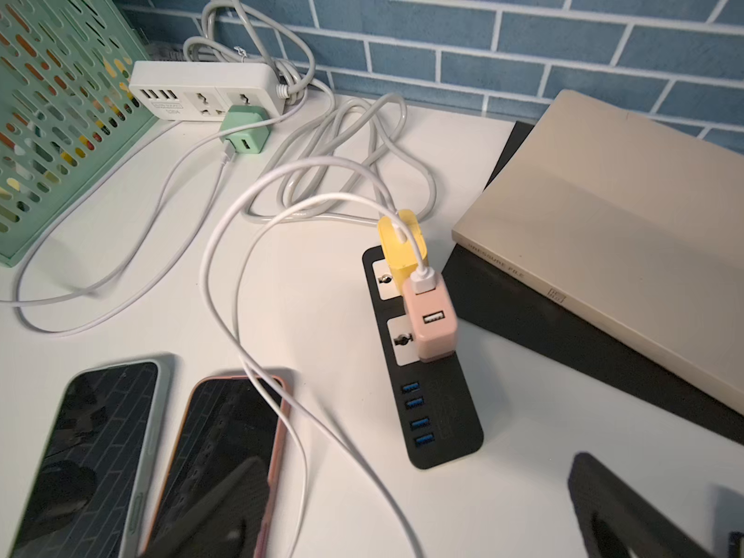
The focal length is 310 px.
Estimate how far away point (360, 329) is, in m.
0.268
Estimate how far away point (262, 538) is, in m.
0.198
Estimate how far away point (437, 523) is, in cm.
20.1
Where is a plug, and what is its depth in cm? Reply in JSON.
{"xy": [428, 307], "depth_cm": 18.6}
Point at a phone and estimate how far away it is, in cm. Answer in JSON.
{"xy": [82, 516], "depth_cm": 20.6}
